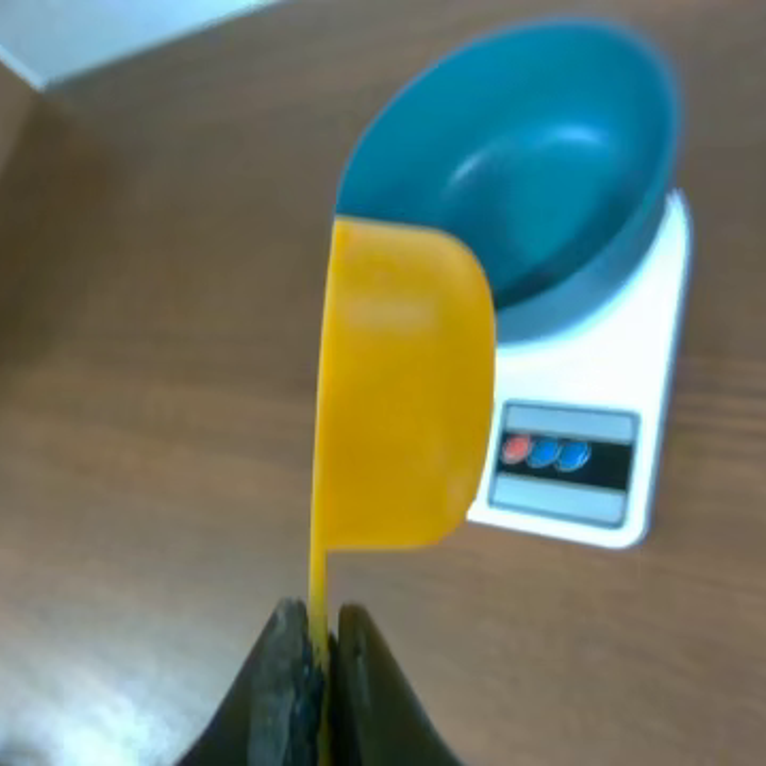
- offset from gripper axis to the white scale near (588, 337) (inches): 5.0 to the right / 2.0 down
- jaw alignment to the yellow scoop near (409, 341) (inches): 0.5 to the right / 1.3 up
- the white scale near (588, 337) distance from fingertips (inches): 11.3
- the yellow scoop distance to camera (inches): 4.1
